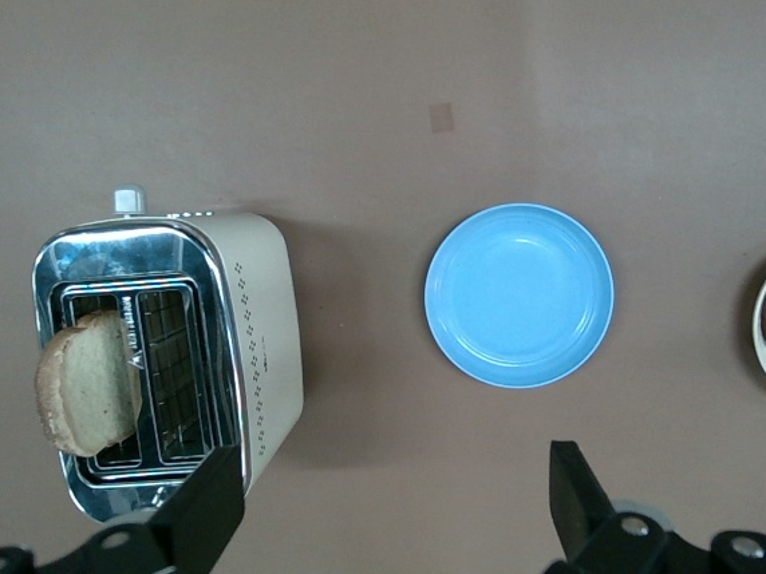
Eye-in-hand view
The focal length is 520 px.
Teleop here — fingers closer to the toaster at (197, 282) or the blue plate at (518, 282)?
The toaster
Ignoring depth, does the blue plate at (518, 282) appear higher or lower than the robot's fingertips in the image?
Higher
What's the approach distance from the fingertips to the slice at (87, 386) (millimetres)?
212 mm
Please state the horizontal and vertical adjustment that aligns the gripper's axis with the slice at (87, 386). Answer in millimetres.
246 mm left / 51 mm down
